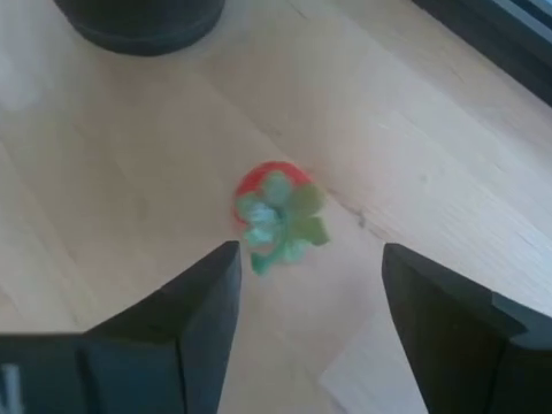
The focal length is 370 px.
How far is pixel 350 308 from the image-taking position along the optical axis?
0.387 feet

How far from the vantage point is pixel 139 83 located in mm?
139

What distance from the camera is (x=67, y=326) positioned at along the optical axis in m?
0.107

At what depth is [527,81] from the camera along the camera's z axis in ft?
0.515

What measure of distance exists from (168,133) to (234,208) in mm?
37

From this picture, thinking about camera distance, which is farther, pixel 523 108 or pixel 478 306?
pixel 523 108

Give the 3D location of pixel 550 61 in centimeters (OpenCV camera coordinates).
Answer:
(10.9, -5.8, 14.7)

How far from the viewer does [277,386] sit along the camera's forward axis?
0.108m

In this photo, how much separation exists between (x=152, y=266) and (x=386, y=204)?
0.269 feet

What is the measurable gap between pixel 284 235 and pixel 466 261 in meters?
0.064

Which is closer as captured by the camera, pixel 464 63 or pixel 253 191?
pixel 253 191

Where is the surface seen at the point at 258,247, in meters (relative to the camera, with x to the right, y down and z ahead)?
(-0.006, 0.013, 0.121)

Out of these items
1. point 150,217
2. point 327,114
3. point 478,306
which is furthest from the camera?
point 327,114

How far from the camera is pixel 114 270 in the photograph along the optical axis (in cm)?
11.4

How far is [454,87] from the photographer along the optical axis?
155 millimetres

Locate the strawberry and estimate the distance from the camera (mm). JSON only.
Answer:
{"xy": [276, 213], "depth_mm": 123}

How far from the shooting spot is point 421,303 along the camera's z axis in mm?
85

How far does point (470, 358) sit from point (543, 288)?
81 mm
